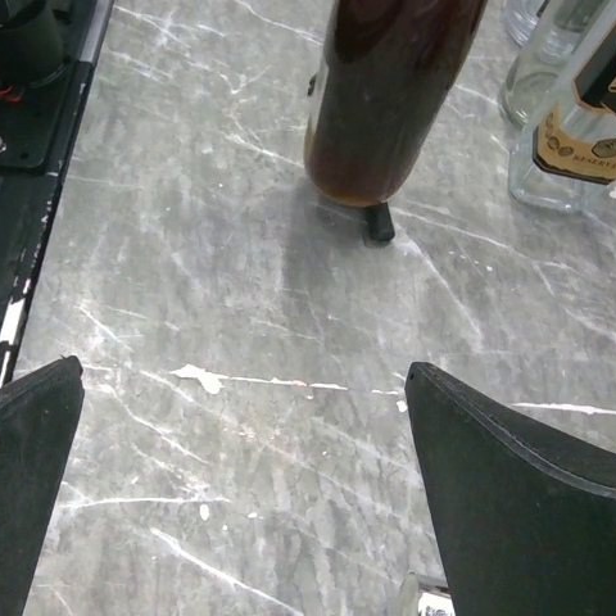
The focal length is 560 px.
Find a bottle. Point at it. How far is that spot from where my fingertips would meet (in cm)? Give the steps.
Where the fingertips would meet: at (241, 375), depth ≈ 14.9 cm
Bottle: at (398, 41), depth ≈ 26.4 cm
Ahead = object depth - fingertip depth = 26.4 - 14.9 = 11.5 cm
Right of the fingertips ≈ 7.0 cm
Down from the fingertips ≈ -14.4 cm
Distance = √(ahead² + right² + down²) = √(11.5² + 7.0² + (-14.4)²) = 19.7 cm
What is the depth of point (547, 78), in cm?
43.2
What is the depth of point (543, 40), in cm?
42.3
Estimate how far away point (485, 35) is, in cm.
50.7
